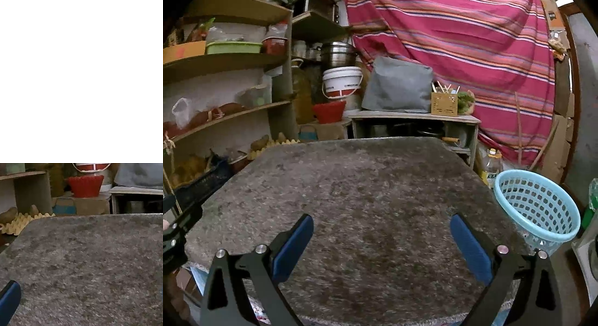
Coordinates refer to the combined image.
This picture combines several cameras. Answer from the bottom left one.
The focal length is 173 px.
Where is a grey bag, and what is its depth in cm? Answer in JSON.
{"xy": [151, 166], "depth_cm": 96.4}
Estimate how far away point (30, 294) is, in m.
0.271
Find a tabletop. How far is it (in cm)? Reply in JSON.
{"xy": [105, 279], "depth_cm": 30.4}
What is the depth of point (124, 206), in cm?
111.5
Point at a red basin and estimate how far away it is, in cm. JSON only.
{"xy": [85, 185], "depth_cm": 98.1}
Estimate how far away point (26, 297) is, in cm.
26.3
